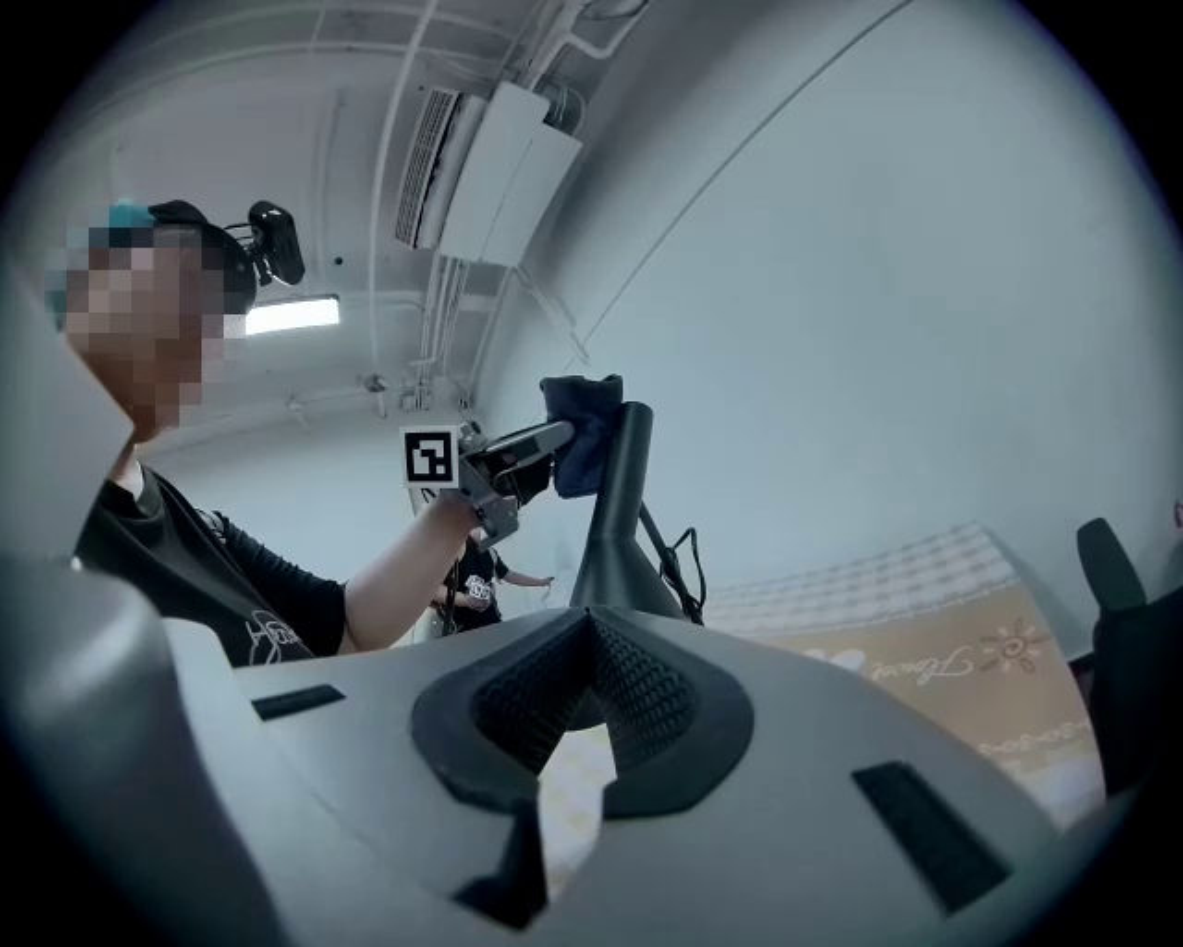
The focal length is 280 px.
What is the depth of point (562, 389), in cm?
30.2
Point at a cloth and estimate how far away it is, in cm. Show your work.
Pixel: (585, 402)
Edges: (581, 378), (581, 494)
Size in pixels = 494 − 378 = 116 px
Physical size ≈ 14.1 cm
Distance from the camera = focal length × physical size ÷ size in pixels = 280 × 14.1 ÷ 116 = 34.0 cm
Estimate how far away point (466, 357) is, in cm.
252.6
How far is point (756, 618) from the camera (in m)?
0.648
